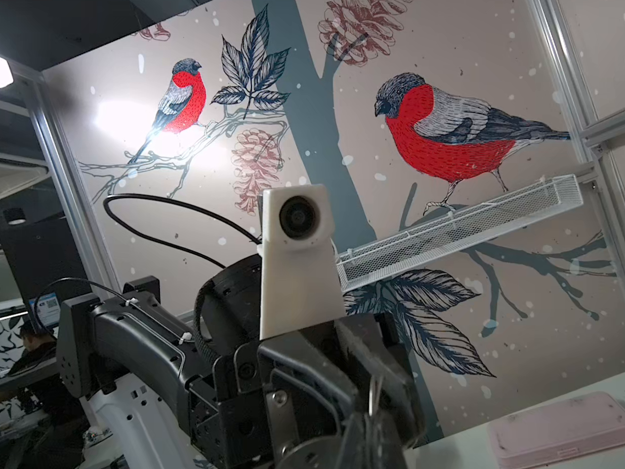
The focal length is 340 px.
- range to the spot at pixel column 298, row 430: 16 cm
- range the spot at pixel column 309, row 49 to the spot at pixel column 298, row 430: 72 cm
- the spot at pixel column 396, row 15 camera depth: 68 cm
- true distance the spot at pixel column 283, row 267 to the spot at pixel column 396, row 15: 68 cm
